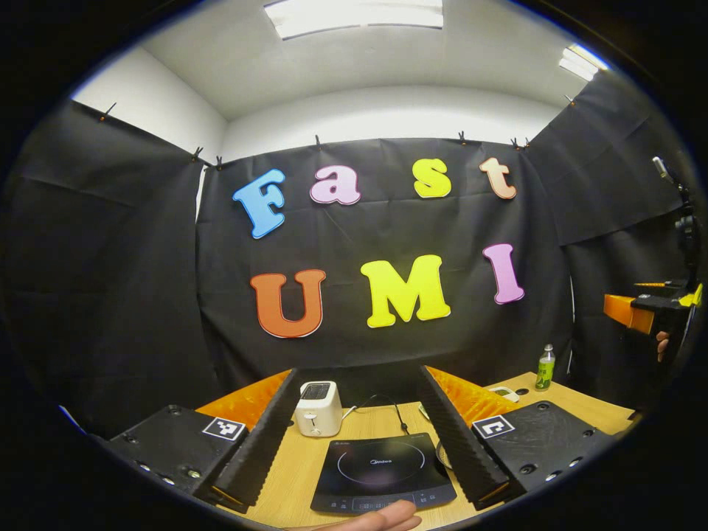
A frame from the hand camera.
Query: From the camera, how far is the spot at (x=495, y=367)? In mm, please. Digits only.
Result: 751
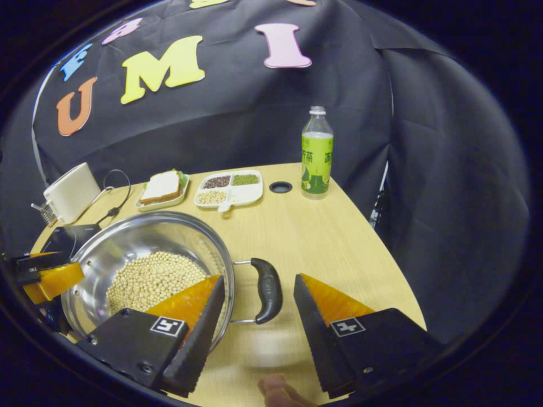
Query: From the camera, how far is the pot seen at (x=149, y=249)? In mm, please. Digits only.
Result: 242
